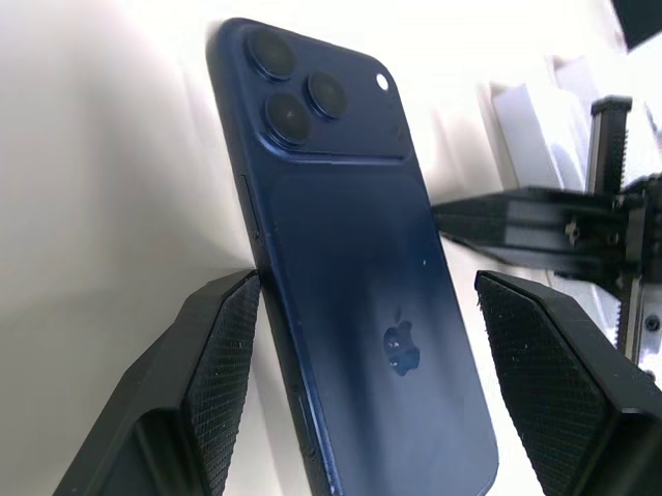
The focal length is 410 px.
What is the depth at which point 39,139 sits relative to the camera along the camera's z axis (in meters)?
0.082

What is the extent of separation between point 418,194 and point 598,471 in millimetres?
98

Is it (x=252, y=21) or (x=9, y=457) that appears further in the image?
(x=252, y=21)

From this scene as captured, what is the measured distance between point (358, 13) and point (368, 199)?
0.272ft

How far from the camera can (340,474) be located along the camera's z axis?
0.097 meters

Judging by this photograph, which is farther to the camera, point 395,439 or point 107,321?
point 395,439

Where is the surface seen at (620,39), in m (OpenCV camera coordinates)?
(0.369, -0.267, 0.514)

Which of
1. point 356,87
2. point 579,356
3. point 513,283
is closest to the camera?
point 579,356

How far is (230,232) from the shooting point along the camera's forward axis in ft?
0.336

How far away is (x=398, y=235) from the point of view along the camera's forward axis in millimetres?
132

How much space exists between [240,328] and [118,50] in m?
0.072

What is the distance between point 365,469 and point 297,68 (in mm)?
112

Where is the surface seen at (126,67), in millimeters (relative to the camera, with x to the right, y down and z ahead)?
(-49, -43, 97)

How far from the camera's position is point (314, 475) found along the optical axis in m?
0.098

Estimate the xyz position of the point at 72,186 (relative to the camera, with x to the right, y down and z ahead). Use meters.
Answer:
(-0.053, -0.013, 0.083)

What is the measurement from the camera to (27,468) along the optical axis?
70mm

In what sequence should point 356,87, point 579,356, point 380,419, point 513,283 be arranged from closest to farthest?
point 579,356 → point 513,283 → point 380,419 → point 356,87

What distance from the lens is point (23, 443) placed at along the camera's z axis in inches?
2.75

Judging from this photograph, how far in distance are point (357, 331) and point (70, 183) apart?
0.250ft

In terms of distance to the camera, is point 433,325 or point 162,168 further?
point 433,325

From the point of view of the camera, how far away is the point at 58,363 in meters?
0.075

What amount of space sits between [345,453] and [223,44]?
110 millimetres

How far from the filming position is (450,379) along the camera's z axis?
133 millimetres
